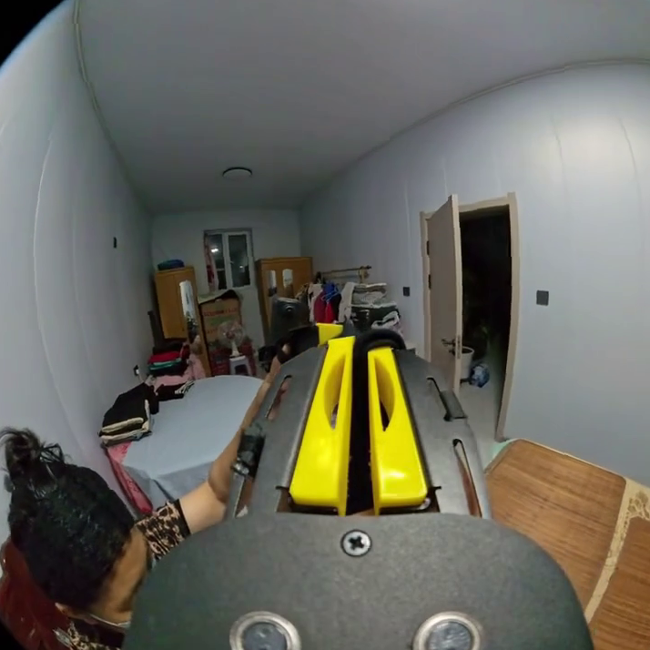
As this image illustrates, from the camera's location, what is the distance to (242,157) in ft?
9.02

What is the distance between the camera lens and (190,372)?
123.20 inches

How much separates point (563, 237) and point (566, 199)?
0.30 meters

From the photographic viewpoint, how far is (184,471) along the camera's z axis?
119.4 cm

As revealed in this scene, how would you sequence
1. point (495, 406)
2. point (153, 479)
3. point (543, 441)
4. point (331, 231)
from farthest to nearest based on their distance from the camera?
point (331, 231) > point (495, 406) > point (543, 441) > point (153, 479)

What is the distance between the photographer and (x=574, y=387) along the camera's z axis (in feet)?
4.32

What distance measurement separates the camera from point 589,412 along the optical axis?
1194 mm

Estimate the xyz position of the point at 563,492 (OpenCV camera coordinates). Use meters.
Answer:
(1.290, 0.903, 0.784)

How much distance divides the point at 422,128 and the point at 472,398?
329.5 centimetres

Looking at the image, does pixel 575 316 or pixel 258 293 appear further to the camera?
pixel 258 293

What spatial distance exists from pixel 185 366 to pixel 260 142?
112.04 inches

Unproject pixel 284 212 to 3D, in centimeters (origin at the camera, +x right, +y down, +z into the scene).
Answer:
(-84.3, -222.4, 485.8)

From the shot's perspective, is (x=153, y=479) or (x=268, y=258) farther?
(x=268, y=258)

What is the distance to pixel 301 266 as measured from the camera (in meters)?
4.60

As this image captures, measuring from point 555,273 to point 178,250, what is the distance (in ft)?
17.01

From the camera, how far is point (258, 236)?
4724 millimetres

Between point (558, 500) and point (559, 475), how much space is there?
0.660ft

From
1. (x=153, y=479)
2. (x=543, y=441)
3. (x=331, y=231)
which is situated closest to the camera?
(x=153, y=479)

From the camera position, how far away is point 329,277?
161.88 inches

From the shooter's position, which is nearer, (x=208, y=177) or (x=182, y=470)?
(x=182, y=470)

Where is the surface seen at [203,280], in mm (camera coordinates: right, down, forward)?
(-2199, -818, 4381)

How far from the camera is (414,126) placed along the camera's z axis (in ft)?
7.39

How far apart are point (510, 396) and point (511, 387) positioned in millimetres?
94
